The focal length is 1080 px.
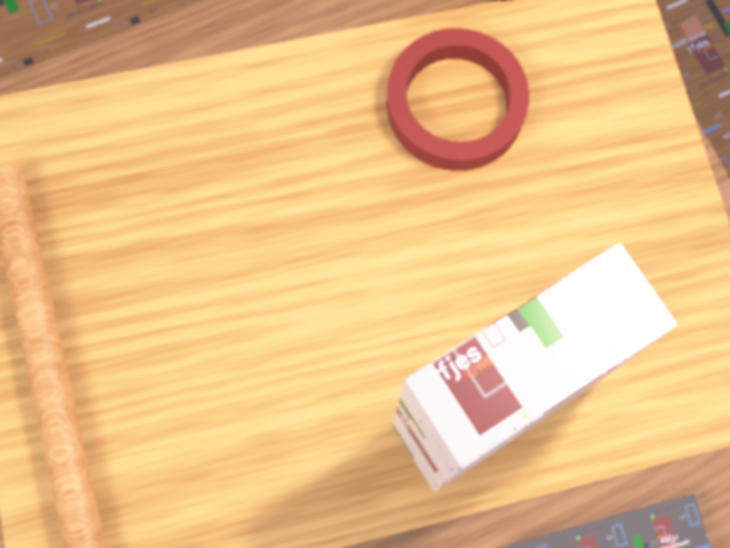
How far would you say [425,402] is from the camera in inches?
21.58

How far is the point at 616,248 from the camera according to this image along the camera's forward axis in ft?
1.867

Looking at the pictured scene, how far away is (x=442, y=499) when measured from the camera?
73.3 cm

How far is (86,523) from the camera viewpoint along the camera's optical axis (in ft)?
2.316

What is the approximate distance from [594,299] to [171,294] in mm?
328

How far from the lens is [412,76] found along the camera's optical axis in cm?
80.1

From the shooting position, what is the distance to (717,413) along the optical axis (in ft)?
2.454

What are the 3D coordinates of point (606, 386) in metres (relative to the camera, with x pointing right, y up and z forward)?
(0.170, -0.080, 0.753)

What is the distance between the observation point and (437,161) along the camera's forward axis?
2.557 ft

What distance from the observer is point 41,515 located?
0.731 metres

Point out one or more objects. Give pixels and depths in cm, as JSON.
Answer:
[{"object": "box", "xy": [528, 366], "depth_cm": 55.3}, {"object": "hammer", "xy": [63, 454], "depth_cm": 71.5}]

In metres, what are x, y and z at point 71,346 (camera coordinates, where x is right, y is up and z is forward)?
(-0.199, -0.049, 0.759)

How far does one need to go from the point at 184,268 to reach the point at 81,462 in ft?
0.485
